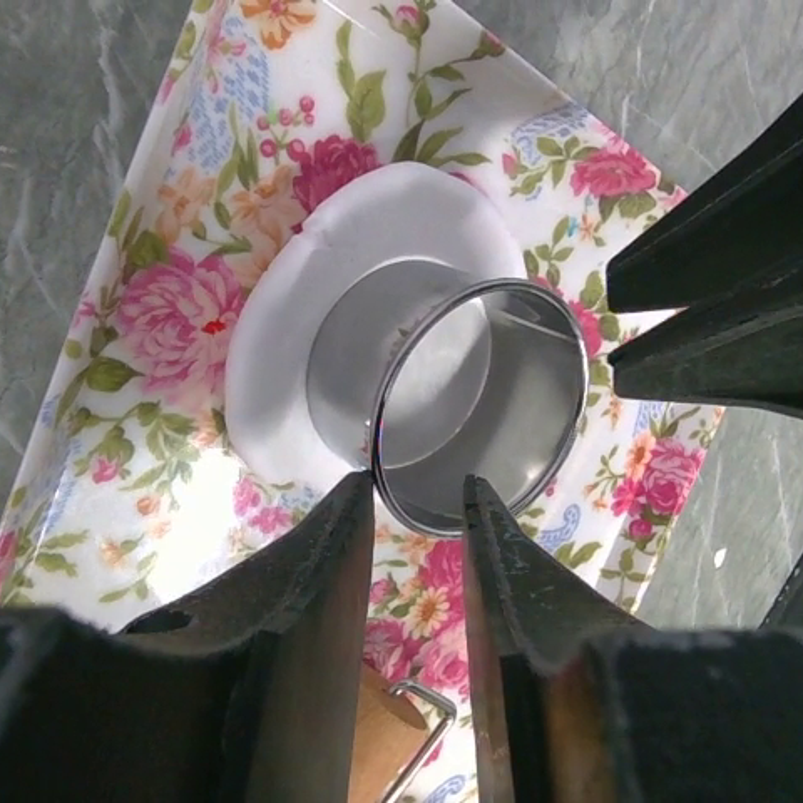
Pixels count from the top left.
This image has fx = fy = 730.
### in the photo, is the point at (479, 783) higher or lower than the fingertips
lower

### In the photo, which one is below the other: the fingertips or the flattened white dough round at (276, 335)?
the fingertips

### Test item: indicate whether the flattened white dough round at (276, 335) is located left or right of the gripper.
left

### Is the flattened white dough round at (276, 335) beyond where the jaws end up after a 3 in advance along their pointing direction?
no

